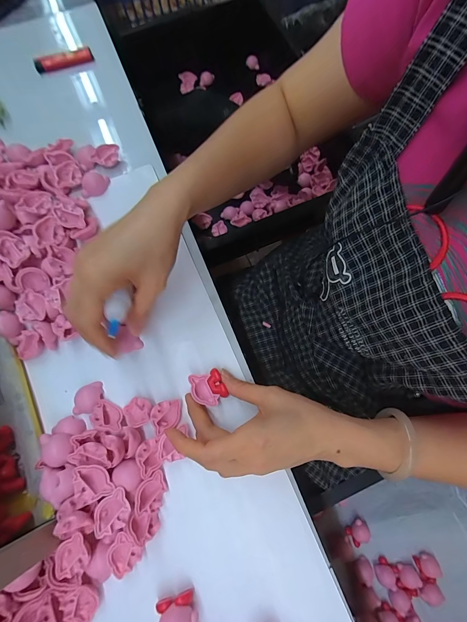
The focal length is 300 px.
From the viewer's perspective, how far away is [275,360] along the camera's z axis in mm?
414

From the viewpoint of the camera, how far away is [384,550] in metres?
0.454

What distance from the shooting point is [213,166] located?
0.293m

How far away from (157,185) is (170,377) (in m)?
0.187

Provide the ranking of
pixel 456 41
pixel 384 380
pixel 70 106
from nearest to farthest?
1. pixel 456 41
2. pixel 384 380
3. pixel 70 106

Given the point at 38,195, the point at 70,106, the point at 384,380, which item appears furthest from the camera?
the point at 70,106

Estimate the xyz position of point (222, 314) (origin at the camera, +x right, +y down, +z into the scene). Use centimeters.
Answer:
(-1.1, 0.6, 33.1)

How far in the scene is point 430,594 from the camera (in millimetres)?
420

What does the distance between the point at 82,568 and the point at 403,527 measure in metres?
0.491

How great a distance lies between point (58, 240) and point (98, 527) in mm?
293

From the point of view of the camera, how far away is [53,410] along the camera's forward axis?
30.7 centimetres

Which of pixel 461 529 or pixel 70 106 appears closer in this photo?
pixel 461 529

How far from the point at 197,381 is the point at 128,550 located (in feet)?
0.518

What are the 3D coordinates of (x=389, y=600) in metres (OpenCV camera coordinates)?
(0.251, 0.467, 0.432)

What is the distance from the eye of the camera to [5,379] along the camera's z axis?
0.307m

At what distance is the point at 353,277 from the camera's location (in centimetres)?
27.0

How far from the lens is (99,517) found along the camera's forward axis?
0.817 feet

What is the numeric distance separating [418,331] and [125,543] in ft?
1.002

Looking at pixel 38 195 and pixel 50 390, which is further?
pixel 38 195

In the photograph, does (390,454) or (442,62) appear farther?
(390,454)

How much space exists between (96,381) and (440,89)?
14.54 inches

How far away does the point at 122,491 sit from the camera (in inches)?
10.11

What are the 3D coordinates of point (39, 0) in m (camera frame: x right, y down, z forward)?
(-0.315, -0.503, 0.541)
